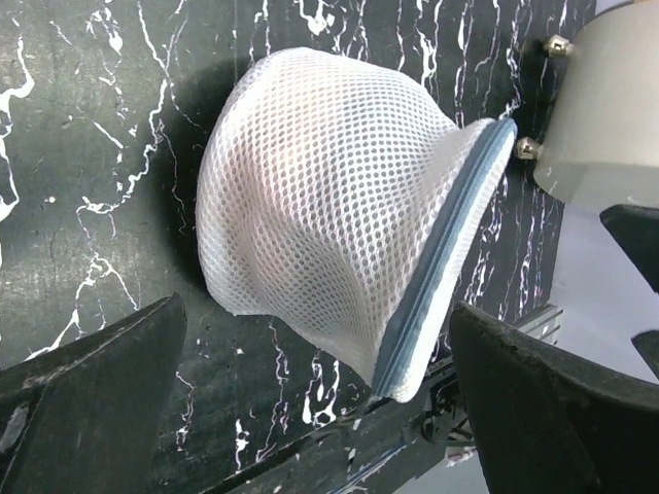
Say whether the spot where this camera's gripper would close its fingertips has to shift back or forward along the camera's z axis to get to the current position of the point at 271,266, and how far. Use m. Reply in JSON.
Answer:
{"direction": "forward", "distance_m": 0.062}

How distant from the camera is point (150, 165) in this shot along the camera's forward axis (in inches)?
9.25

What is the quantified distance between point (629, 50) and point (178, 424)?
0.51m

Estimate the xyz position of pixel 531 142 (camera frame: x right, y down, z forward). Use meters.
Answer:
(0.231, -0.120, 0.513)

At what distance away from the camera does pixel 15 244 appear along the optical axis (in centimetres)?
19.8

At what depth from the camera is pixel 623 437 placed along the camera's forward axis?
0.06 m

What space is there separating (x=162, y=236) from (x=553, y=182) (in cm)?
46.8

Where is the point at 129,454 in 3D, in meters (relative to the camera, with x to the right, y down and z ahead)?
(-0.048, 0.050, 0.105)

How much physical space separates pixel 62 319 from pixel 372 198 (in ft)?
0.54

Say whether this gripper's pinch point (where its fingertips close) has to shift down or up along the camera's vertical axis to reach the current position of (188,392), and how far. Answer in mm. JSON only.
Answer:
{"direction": "down", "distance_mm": 72}

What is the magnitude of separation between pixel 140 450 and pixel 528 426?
0.305 ft

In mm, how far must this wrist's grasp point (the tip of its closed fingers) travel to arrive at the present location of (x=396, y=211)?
59

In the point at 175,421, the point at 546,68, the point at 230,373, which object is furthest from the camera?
the point at 546,68

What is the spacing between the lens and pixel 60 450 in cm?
7.7

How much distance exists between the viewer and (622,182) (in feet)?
1.51

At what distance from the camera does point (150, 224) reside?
0.24 metres

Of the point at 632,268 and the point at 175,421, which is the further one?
the point at 632,268

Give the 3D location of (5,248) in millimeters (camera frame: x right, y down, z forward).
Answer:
(-146, 1, 195)

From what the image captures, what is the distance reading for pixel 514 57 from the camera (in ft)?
1.60

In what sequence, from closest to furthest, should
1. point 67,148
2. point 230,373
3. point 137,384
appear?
point 137,384 → point 67,148 → point 230,373

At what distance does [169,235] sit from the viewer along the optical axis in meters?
0.25

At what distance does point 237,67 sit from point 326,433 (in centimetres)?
30.2

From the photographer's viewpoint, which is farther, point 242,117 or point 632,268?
point 632,268

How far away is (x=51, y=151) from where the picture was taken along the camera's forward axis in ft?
0.66

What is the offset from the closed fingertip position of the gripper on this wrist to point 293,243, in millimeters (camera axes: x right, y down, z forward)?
(-11, -22, 50)

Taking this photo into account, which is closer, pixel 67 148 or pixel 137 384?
pixel 137 384

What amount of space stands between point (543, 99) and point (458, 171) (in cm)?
46.1
